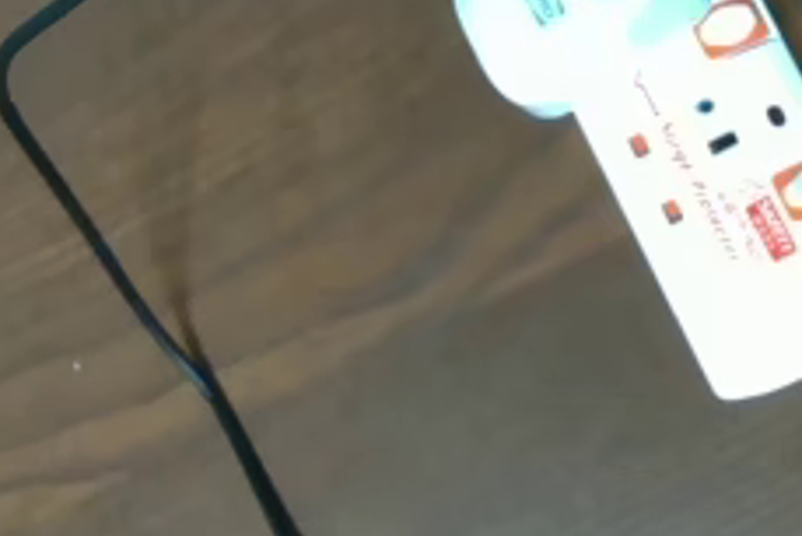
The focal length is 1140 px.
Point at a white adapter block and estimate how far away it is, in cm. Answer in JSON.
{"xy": [639, 47], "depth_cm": 31.5}
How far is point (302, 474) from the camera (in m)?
0.385
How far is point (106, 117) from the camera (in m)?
0.404
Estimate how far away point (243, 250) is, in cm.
39.2
